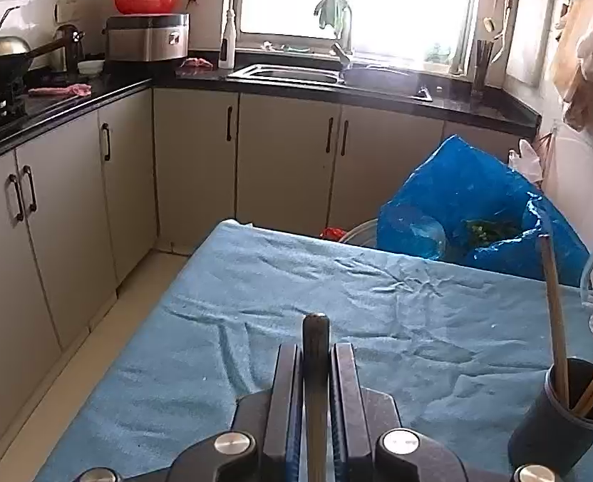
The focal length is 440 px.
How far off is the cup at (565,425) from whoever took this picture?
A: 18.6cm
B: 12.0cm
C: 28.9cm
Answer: C
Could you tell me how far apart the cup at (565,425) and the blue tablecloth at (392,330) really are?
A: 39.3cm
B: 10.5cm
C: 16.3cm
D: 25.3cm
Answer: D
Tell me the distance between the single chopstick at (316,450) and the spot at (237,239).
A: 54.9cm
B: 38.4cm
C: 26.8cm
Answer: A
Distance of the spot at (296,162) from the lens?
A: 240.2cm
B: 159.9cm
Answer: B
